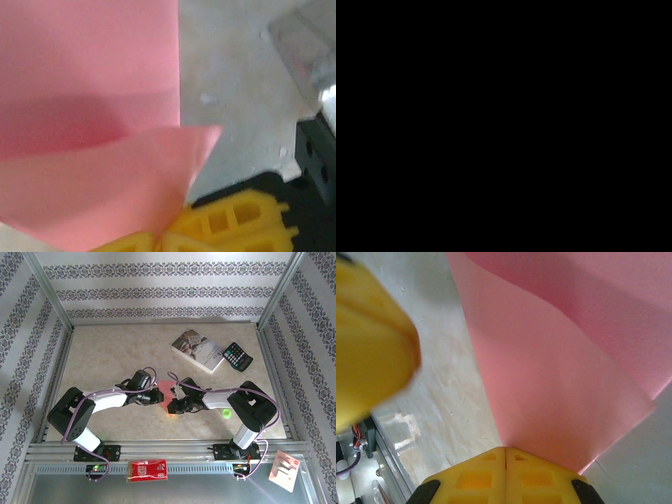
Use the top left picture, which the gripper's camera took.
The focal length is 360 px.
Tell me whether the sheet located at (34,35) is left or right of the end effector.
Left
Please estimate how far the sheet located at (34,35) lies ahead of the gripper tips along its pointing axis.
3.3 cm
